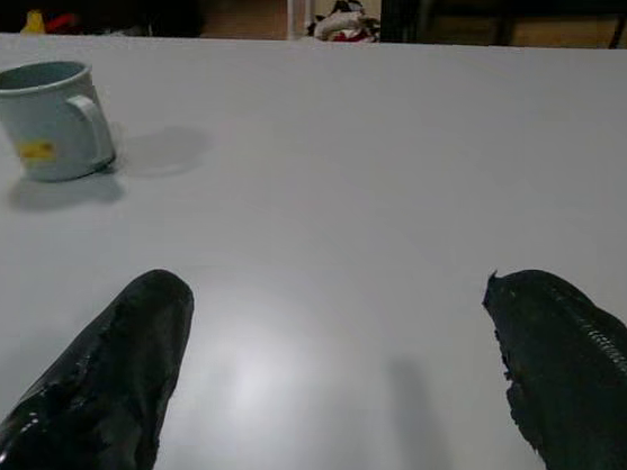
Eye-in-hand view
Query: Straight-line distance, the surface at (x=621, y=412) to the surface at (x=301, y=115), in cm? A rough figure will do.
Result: 42
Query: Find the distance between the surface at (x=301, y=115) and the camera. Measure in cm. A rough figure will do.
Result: 45
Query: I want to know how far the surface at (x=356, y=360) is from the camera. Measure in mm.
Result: 218
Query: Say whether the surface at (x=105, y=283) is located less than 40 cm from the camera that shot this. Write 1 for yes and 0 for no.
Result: 1
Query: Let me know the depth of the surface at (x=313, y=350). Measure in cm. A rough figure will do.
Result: 22
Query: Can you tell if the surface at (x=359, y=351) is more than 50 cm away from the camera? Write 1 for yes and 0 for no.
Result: 0
